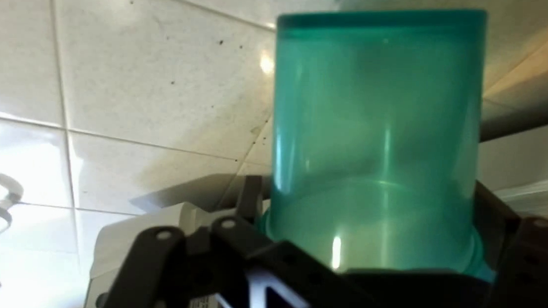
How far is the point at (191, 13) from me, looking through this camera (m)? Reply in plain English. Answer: The point at (191, 13) lies at roughly 0.158 metres from the camera.
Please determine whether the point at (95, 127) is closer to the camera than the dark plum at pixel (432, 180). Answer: The camera can't see the dark plum from here.
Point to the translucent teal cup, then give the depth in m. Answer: (376, 133), 0.133 metres
